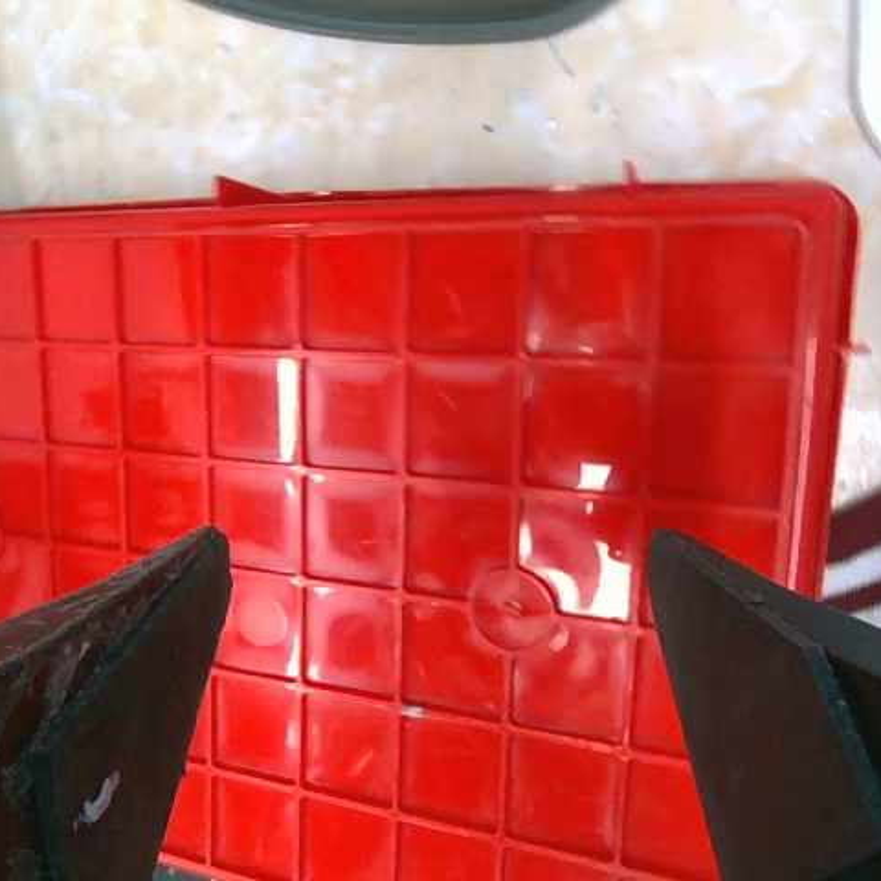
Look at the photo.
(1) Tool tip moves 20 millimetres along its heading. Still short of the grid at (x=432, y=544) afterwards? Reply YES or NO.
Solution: YES.
